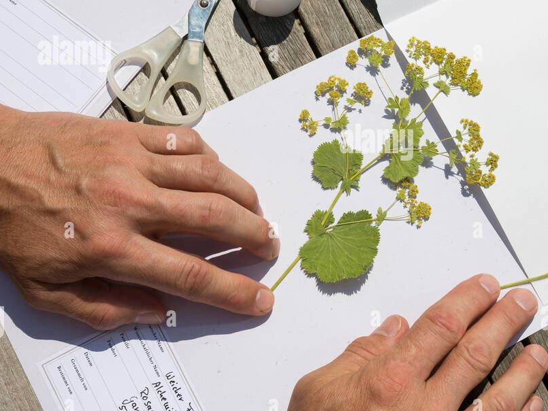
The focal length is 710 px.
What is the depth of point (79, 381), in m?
0.412
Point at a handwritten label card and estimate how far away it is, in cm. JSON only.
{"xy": [126, 387], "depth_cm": 41.3}
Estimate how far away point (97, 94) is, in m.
0.432
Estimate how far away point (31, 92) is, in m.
0.427
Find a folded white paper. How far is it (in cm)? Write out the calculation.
Pixel: (302, 303)
Endpoints: (32, 378), (461, 188)
Apparent size = √((461 − 32)² + (378 − 188)²) = 469 px
True size ≈ 28.5 cm
Depth = focal length × true size / apparent size = 710 × 28.5 / 469 = 43.1 cm
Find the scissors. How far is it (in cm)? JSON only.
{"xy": [169, 46], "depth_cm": 43.4}
